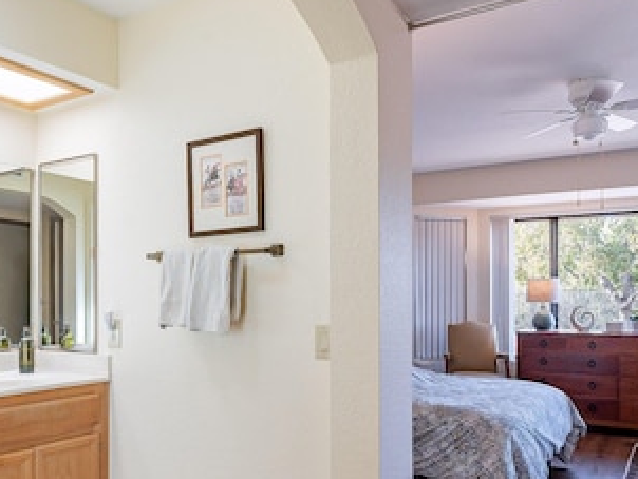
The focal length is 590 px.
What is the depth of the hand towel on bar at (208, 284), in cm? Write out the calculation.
Opposite edges: (212, 246), (209, 332)
True size ≈ 35.2 cm
Size in pixels = √((212 - 209)² + (332 - 246)²) = 86 px
Distance = focal length × true size / size in pixels = 590 × 35.2 / 86 = 241.5 cm
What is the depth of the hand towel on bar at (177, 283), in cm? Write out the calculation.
Opposite edges: (177, 249), (173, 327)
True size ≈ 33.6 cm
Size in pixels = √((177 - 173)² + (327 - 249)²) = 78 px
Distance = focal length × true size / size in pixels = 590 × 33.6 / 78 = 254.2 cm
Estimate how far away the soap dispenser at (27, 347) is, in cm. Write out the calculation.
Opposite edges: (26, 326), (26, 374)
True size ≈ 24.5 cm
Size in pixels = 374 - 326 = 48 px
Distance = focal length × true size / size in pixels = 590 × 24.5 / 48 = 301.1 cm
